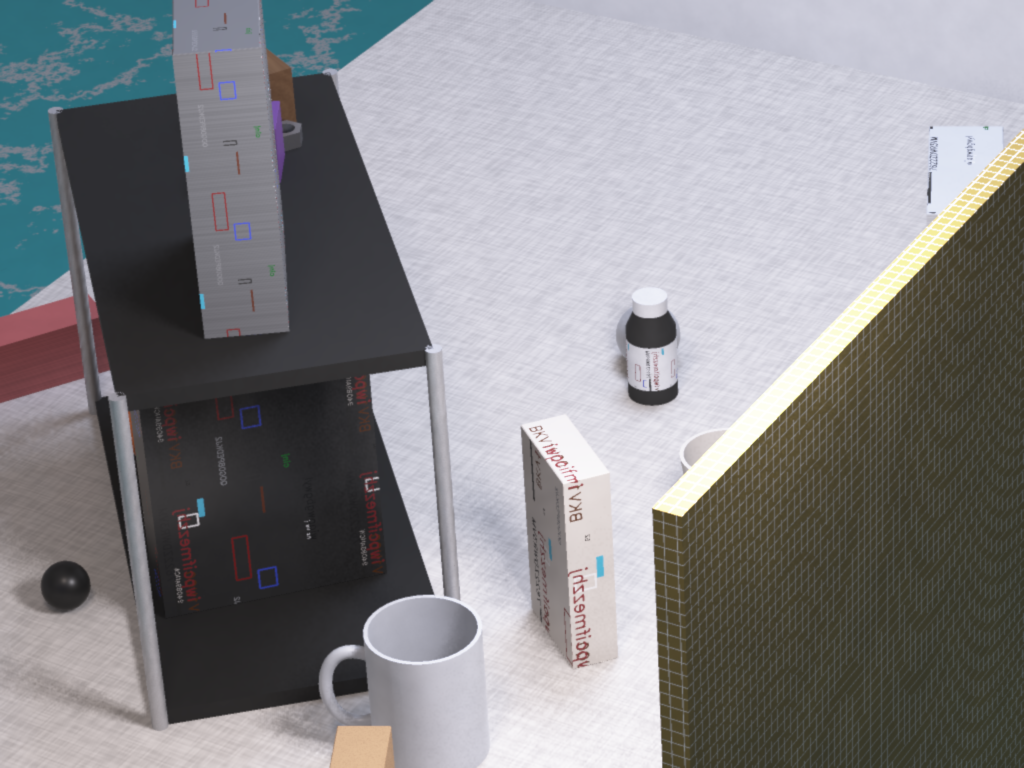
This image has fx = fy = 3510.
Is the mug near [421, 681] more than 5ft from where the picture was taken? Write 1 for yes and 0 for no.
1
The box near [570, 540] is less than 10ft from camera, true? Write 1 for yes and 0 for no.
1
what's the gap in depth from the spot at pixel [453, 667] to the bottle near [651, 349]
My estimate is 1.5ft.
